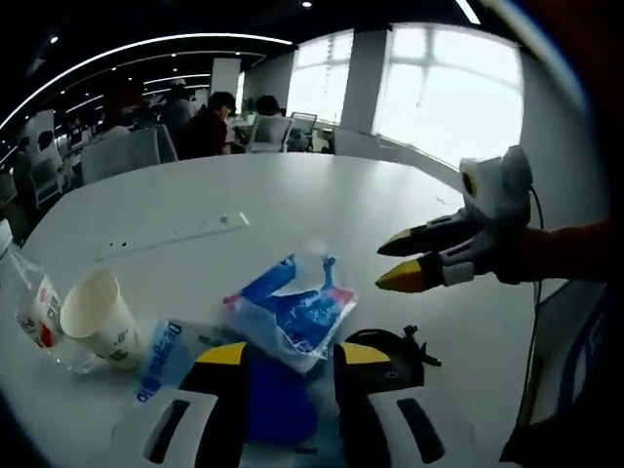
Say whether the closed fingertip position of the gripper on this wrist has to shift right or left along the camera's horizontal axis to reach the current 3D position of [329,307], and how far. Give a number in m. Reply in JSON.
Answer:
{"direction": "right", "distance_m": 0.029}

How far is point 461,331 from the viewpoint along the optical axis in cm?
21.9

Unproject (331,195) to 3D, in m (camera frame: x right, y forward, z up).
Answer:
(0.072, 0.510, 0.129)

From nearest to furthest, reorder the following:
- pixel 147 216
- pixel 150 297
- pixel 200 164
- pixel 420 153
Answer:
pixel 150 297 < pixel 147 216 < pixel 200 164 < pixel 420 153

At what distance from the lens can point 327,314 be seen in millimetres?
199

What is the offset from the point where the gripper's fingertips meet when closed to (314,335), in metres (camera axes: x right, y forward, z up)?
(0.012, 0.051, -0.030)

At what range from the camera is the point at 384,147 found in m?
2.403

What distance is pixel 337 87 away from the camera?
275.7 cm

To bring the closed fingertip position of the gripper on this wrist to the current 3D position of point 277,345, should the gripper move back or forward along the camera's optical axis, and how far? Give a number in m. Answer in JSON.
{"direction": "forward", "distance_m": 0.041}

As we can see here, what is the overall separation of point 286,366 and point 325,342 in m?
0.042

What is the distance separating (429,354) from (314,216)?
32.1 cm

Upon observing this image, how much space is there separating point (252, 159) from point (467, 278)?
764 mm

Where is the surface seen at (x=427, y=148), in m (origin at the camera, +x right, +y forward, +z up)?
(1.481, 1.943, 1.166)

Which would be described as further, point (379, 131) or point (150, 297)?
point (379, 131)

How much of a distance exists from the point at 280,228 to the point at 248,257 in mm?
94

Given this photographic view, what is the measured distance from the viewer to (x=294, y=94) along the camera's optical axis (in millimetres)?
3605

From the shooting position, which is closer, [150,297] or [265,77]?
[150,297]

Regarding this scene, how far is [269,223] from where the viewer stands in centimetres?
37.8

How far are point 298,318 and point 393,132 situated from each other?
2985 millimetres

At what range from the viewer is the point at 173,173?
23.33 inches

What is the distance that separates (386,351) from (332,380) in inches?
2.84

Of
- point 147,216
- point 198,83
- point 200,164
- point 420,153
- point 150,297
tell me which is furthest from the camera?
point 198,83

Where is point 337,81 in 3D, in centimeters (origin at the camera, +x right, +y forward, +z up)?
(59.2, 268.8, 283.7)

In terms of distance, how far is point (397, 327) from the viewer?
227 mm

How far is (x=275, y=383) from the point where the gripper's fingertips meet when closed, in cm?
8.0

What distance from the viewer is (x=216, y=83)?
363.3cm
